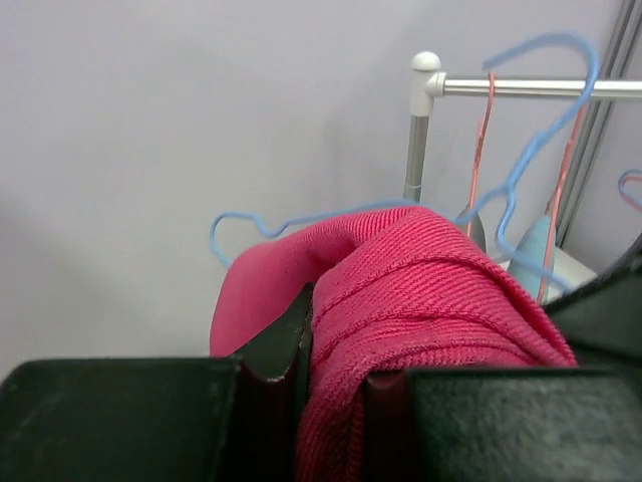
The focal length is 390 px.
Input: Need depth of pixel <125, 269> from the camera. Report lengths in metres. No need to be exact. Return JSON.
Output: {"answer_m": 0.58}
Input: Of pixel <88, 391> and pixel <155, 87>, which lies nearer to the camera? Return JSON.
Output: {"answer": "pixel <88, 391>"}
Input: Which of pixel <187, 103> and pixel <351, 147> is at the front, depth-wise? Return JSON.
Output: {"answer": "pixel <187, 103>"}
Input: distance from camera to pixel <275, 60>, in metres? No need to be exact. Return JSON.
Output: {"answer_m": 0.51}
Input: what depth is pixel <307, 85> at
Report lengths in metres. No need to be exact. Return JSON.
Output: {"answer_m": 0.54}
